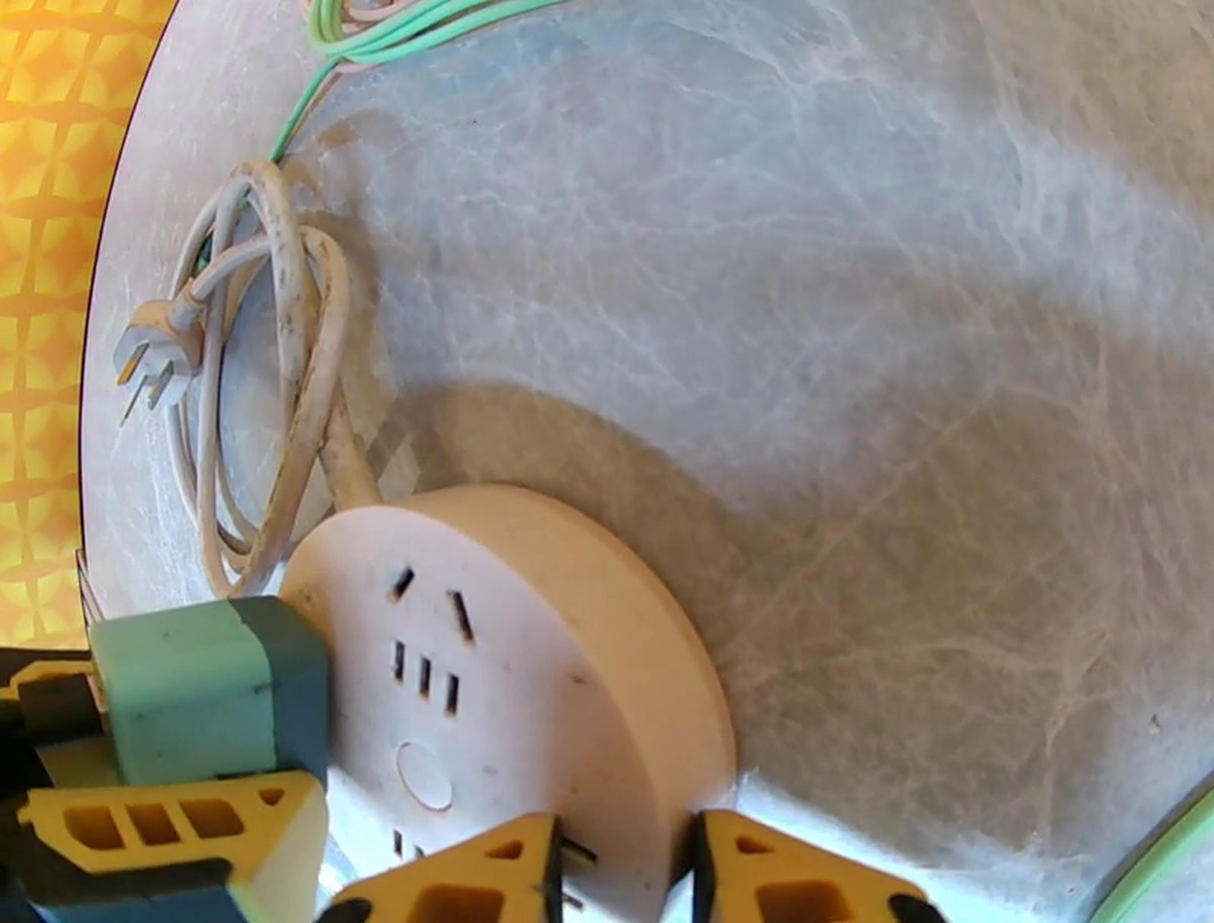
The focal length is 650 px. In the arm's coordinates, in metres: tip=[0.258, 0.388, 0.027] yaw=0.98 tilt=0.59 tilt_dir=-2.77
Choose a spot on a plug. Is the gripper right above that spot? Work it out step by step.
Plug: at (158, 351)
Where the gripper would land: (641, 813)
Gap right in the picture ≈ -0.171 m
Gap up in the picture ≈ 0.085 m
Picture right, in the arm's axes = (cos(yaw), sin(yaw)) = (cos(0.98), sin(0.98)) = (0.557, 0.830)
Picture up, in the arm's axes = (-sin(yaw), cos(yaw)) = (-0.830, 0.557)
Move = gap right × picture right + gap up × picture up = -0.171 × (0.557, 0.830) + 0.085 × (-0.830, 0.557) = (-0.166, -0.095) m
Target = tip + move = (0.258, 0.388) + (-0.166, -0.095) = (0.092, 0.293) m
Distance to move = √((-0.166)² + (-0.095)²) = 0.191 m
Lined up (within 0.02 m)? 0.191 ≥ 0.02, so no
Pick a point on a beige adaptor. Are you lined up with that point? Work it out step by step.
Beige adaptor: at (521, 671)
Where the gripper would land: (641, 813)
Gap right in the picture ≈ -0.016 m
Gap up in the picture ≈ 0.023 m
Picture right, in the arm's axes = (cos(yaw), sin(yaw)) = (cos(0.98), sin(0.98)) = (0.557, 0.830)
Picture up, in the arm's axes = (-sin(yaw), cos(yaw)) = (-0.830, 0.557)
Move = gap right × picture right + gap up × picture up = -0.016 × (0.557, 0.830) + 0.023 × (-0.830, 0.557) = (-0.028, 0.000) m
Target = tip + move = (0.258, 0.388) + (-0.028, 0.000) = (0.230, 0.388) m
Distance to move = √((-0.028)² + 0.000²) = 0.028 m
Lined up (within 0.02 m)? 0.028 ≥ 0.02, so no
